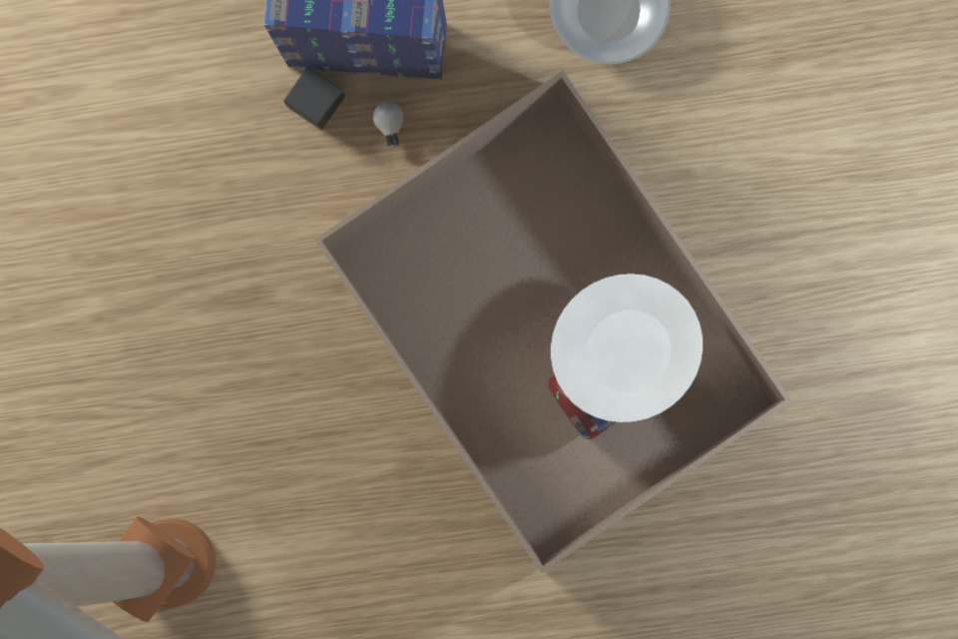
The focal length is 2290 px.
Q: the depth at the plate at (627, 347)? Answer in a sentence.
A: The plate at (627, 347) sits 2.30 m from the camera.
Q: depth from camera for the box at (360, 35)
Answer in a sentence.
A: The box at (360, 35) lies at roughly 2.20 m from the camera.
Q: What's the depth of the block at (314, 98) in this frame? Answer in a sentence.
A: In this image, the depth of the block at (314, 98) is roughly 2.36 m.
Q: Let me check the distance from the block at (314, 98) to the spot at pixel (221, 131). Answer in a sentence.
A: The segment joining the block at (314, 98) and the spot at pixel (221, 131) has a length of 0.12 m.
Q: does the bulb at (389, 122) sit further than 4.3 m away from the lens
A: no
Q: depth from camera for the spot at pixel (650, 45)
Answer in a sentence.
A: From the viewpoint of this photo, the spot at pixel (650, 45) is 2.37 m away.
Q: Is the gap between the camera and the spot at pixel (737, 284) smaller than 5 m?
A: yes
Q: Is the camera more than 5.1 m away from the spot at pixel (133, 345)?
A: no
